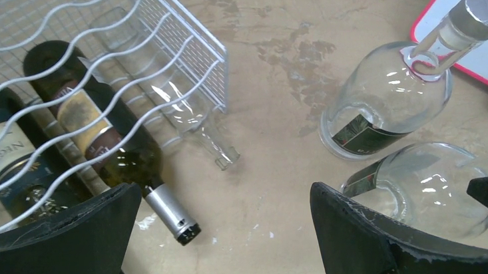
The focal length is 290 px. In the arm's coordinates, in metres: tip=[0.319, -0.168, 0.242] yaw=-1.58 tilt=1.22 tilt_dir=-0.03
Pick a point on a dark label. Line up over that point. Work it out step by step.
Dark label: pixel (361, 138)
Going straight down, the gripper lands at: (220, 230)
Offset right in the picture ≈ 0.158 m
Offset up in the picture ≈ 0.092 m
Picture right, in the arm's axes = (cos(yaw), sin(yaw)) = (cos(-1.58), sin(-1.58)) = (-0.009, -1.000)
Picture up, in the arm's axes = (-sin(yaw), cos(yaw)) = (1.000, -0.009)
Move = offset right × picture right + offset up × picture up = 0.158 × (-0.009, -1.000) + 0.092 × (1.000, -0.009) = (0.091, -0.159) m
Target = tip + move = (0.319, -0.168) + (0.091, -0.159) = (0.410, -0.327) m
Length of the move = √(0.091² + (-0.159)²) = 0.183 m
Lined up before the move (within 0.02 m)? 0.183 ≥ 0.02, so no
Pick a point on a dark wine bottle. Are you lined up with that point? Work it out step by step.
Dark wine bottle: pixel (132, 165)
Going straight down, the gripper lands at: (220, 230)
Offset right in the picture ≈ -0.098 m
Offset up in the picture ≈ 0.062 m
Picture right, in the arm's axes = (cos(yaw), sin(yaw)) = (cos(-1.58), sin(-1.58)) = (-0.009, -1.000)
Picture up, in the arm's axes = (-sin(yaw), cos(yaw)) = (1.000, -0.009)
Move = offset right × picture right + offset up × picture up = -0.098 × (-0.009, -1.000) + 0.062 × (1.000, -0.009) = (0.063, 0.097) m
Target = tip + move = (0.319, -0.168) + (0.063, 0.097) = (0.382, -0.071) m
Length of the move = √(0.063² + 0.097²) = 0.116 m
Lined up (within 0.02 m)? 0.116 ≥ 0.02, so no
